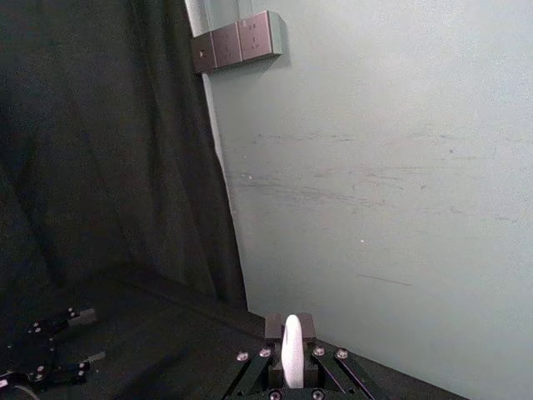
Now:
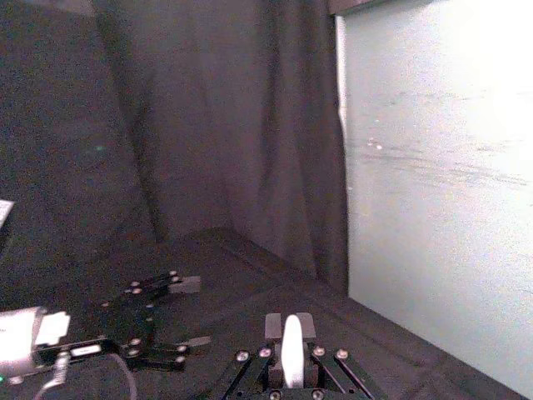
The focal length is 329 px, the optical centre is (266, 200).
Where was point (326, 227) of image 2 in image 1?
[218, 249]
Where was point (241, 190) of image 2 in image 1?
[137, 226]
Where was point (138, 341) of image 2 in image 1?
[43, 367]
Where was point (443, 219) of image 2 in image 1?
[303, 230]
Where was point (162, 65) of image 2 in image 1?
[44, 123]
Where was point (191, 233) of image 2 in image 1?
[92, 273]
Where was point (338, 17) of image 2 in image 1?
[204, 75]
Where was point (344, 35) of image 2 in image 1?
[210, 90]
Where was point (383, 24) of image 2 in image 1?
[238, 82]
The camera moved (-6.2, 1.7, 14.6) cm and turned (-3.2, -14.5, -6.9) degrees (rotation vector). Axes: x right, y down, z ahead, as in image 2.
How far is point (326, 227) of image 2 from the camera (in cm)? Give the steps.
Match in image 1: (218, 249)
Lens distortion: small
Without the rotation = (218, 249) rotated by (3.2, 14.5, 6.9) degrees = (297, 229)
Disparity in x = 297 - 326 = -29 px
Pixels from centre = 297 - 266 = 31 px
Depth = (focal length * move right - pixels from centre * move ahead) / disparity = (329 * (-6.2) - 31 * 14.6) / (-29) = (-2039.8 - 452.6) / (-29) = -2492.4 / (-29) = 85.9 cm
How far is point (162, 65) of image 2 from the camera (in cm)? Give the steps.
Match in image 1: (44, 123)
Lens distortion: small
Without the rotation = (44, 123) rotated by (3.2, 14.5, 6.9) degrees = (157, 95)
Disparity in y = 95 - 65 = 30 px
Pixels from centre = 95 - 200 = -105 px
Depth = (focal length * move down - pixels from centre * move ahead) / disparity = (329 * 1.7 - (-105) * 14.6) / 30 = (559.3 - (-1533)) / 30 = 2092.3 / 30 = 69.7 cm
